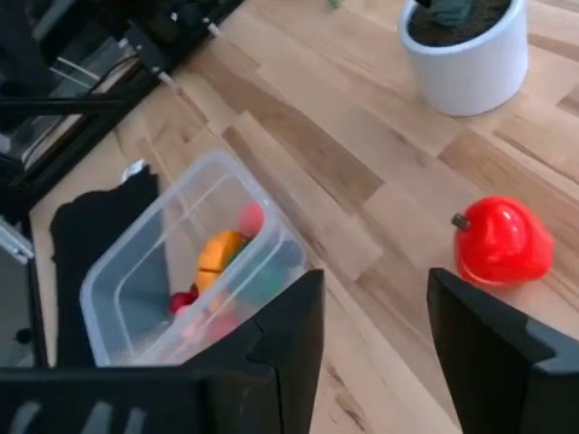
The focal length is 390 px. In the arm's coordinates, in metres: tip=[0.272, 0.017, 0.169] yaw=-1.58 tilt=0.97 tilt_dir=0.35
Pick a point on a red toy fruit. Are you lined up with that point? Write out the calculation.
Red toy fruit: pixel (249, 222)
Spot straight below the gripper: (489, 374)
Offset right in the picture ≈ -0.178 m
Offset up in the picture ≈ 0.135 m
Picture right, in the arm's axes = (cos(yaw), sin(yaw)) = (cos(-1.58), sin(-1.58)) = (-0.009, -1.000)
Picture up, in the arm's axes = (-sin(yaw), cos(yaw)) = (1.000, -0.009)
Move = offset right × picture right + offset up × picture up = -0.178 × (-0.009, -1.000) + 0.135 × (1.000, -0.009) = (0.137, 0.177) m
New position = tip + move = (0.272, 0.017) + (0.137, 0.177) = (0.409, 0.194) m
Distance to move = √(0.137² + 0.177²) = 0.224 m
Lined up (within 0.02 m)? 0.224 ≥ 0.02, so no
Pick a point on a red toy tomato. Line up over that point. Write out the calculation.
Red toy tomato: pixel (503, 241)
Spot straight below the gripper: (489, 374)
Offset right in the picture ≈ 0.028 m
Offset up in the picture ≈ 0.065 m
Picture right, in the arm's axes = (cos(yaw), sin(yaw)) = (cos(-1.58), sin(-1.58)) = (-0.009, -1.000)
Picture up, in the arm's axes = (-sin(yaw), cos(yaw)) = (1.000, -0.009)
Move = offset right × picture right + offset up × picture up = 0.028 × (-0.009, -1.000) + 0.065 × (1.000, -0.009) = (0.065, -0.029) m
New position = tip + move = (0.272, 0.017) + (0.065, -0.029) = (0.337, -0.012) m
Distance to move = √(0.065² + (-0.029)²) = 0.071 m
Already lined up (within 0.02 m)? 0.071 ≥ 0.02, so no
